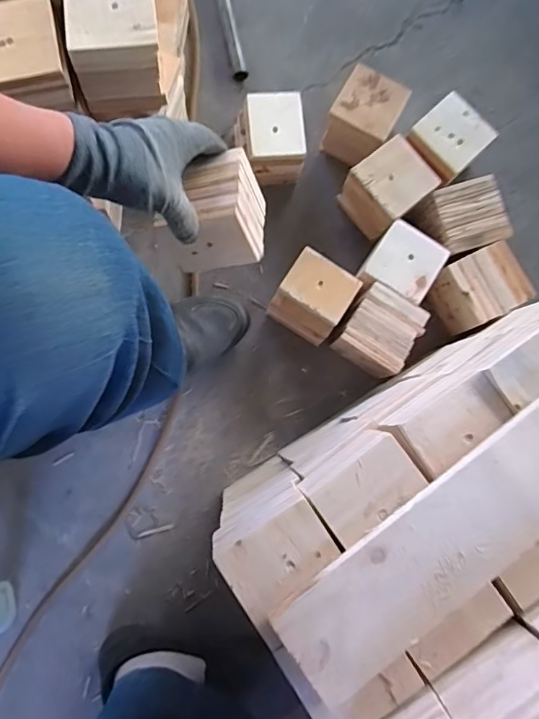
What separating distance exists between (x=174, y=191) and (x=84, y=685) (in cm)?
63.2

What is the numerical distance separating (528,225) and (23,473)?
0.827m

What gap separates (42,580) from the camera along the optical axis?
67.9 cm

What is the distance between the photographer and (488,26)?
0.842m

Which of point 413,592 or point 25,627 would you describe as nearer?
point 413,592

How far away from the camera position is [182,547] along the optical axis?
2.303ft

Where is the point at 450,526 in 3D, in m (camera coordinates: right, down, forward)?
(0.146, 0.135, 0.422)

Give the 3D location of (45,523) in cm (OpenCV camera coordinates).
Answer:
(-30.5, 22.2, 69.3)

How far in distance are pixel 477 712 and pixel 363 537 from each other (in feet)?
0.451

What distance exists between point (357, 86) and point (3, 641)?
884 mm

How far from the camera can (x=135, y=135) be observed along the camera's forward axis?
16.92 inches

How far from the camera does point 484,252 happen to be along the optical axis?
702 millimetres

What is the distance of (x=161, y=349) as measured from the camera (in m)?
0.504

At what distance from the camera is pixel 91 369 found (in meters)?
0.274

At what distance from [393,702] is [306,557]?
0.427 ft

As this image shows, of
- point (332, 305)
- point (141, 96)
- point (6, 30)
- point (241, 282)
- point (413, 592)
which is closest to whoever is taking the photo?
point (413, 592)

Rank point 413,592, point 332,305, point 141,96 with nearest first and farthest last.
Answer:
point 413,592 < point 141,96 < point 332,305

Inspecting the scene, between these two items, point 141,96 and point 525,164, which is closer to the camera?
point 141,96

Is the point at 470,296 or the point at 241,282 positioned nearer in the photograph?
the point at 470,296

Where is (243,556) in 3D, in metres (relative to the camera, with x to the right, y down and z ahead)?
(-0.021, 0.160, 0.422)

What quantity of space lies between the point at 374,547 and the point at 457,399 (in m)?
0.145

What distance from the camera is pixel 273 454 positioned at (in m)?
0.724

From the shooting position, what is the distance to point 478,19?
842mm
